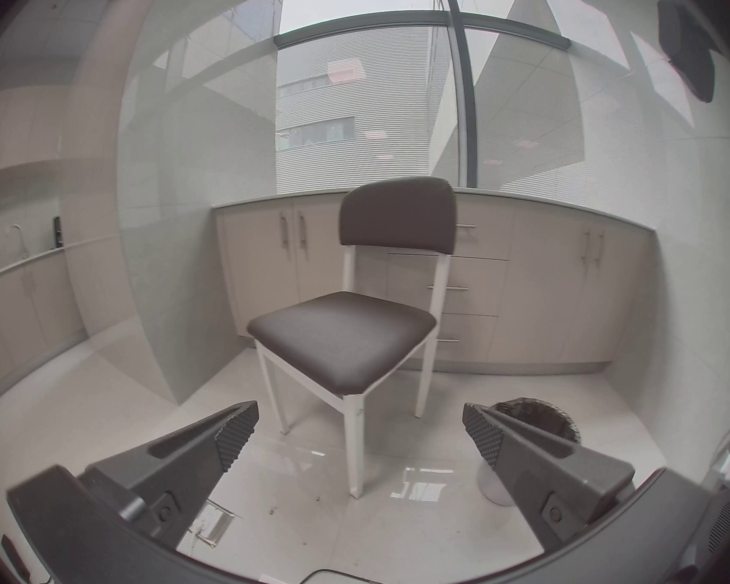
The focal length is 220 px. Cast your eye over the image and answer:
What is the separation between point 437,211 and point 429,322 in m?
0.285

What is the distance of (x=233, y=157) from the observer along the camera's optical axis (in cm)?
88.7

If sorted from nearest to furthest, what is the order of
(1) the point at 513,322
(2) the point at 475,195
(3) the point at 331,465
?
(3) the point at 331,465 < (2) the point at 475,195 < (1) the point at 513,322

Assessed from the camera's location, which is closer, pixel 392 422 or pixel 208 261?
pixel 392 422

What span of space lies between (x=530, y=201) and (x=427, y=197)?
439 mm

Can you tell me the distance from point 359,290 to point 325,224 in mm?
288

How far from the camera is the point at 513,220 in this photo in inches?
26.46

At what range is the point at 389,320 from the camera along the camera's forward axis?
53.2cm

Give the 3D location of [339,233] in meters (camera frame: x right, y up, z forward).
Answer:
(-0.086, 0.201, 0.740)

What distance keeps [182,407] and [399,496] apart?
0.908 m

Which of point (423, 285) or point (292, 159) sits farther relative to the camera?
point (292, 159)

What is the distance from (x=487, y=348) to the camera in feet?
2.807

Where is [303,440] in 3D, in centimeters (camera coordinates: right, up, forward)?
(-20.9, -50.7, 64.1)

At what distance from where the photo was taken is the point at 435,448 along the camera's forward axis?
61.3cm

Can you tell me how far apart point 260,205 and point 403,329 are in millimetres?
741

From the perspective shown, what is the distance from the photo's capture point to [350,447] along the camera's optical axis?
0.398 meters

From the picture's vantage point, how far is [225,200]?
89.9 cm

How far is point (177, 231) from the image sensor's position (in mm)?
677

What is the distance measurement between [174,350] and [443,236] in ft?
3.439

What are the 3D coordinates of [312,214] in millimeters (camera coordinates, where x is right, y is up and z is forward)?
(-197, 296, 799)

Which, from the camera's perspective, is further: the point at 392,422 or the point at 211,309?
the point at 211,309

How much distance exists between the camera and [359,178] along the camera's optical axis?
1193 millimetres

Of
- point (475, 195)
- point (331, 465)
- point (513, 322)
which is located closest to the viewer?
point (331, 465)
